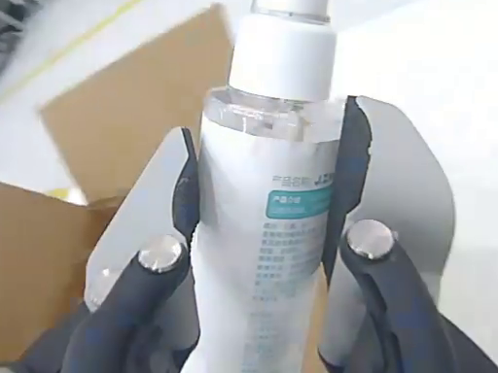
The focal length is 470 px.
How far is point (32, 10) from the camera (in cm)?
537.9
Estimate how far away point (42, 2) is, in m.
5.130
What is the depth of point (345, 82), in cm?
55.8
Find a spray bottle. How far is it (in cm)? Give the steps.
Position in the image: (268, 148)
Endpoints: (200, 152), (334, 171)
Span in pixels = √((334 - 200)² + (171 - 152)²) = 135 px
Physical span ≈ 3.3 cm
Depth = focal length · physical span / span in pixels = 470 · 3.3 / 135 = 11.5 cm
